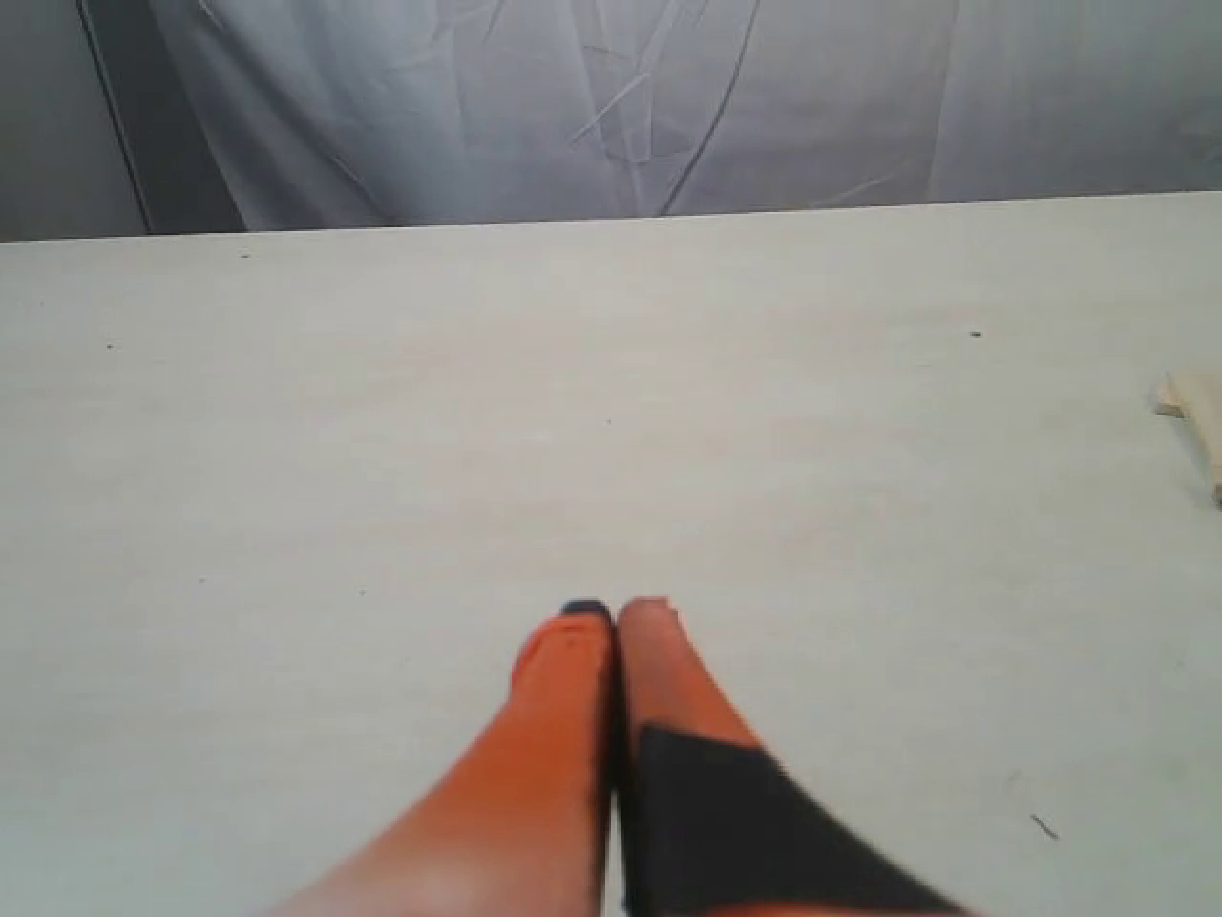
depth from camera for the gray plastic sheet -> ~84.1cm.
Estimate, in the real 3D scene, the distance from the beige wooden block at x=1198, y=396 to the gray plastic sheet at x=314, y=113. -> ~71.5cm.
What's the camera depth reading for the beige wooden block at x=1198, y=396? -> ~47.0cm.
